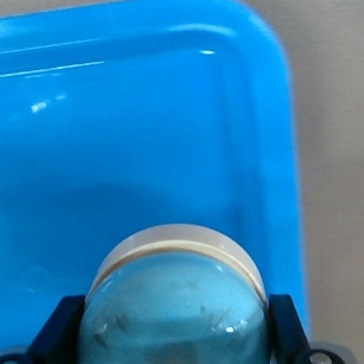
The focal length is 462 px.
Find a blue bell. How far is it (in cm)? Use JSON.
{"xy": [176, 337], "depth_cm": 12.1}
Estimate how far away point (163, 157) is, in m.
0.222
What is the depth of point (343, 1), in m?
0.200
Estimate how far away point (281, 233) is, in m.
0.200
